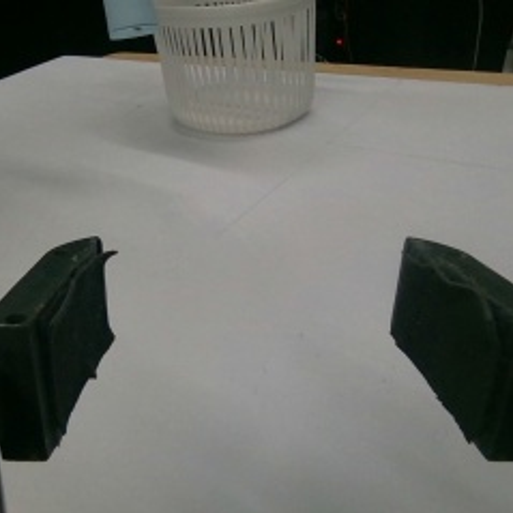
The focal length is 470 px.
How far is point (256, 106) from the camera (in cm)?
34.7
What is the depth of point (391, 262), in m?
0.221
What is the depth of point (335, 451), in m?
0.151
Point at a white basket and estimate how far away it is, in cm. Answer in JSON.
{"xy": [235, 44], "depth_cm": 31.8}
